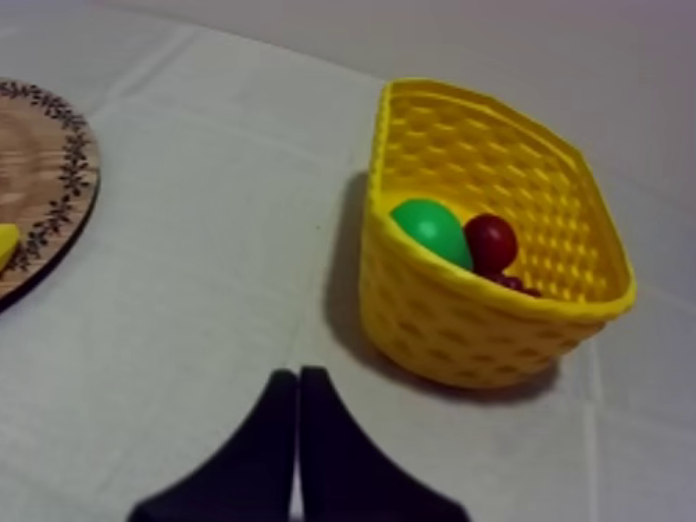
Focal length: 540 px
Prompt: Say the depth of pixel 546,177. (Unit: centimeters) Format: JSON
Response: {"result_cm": 41.3}

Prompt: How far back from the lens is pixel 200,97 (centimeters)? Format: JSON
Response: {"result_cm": 47.6}

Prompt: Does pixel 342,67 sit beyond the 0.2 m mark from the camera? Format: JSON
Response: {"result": true}

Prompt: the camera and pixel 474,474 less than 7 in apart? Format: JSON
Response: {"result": false}

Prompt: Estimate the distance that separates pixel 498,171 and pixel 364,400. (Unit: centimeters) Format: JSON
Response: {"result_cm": 23.0}

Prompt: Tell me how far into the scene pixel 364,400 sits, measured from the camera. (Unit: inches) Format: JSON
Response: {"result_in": 12.2}

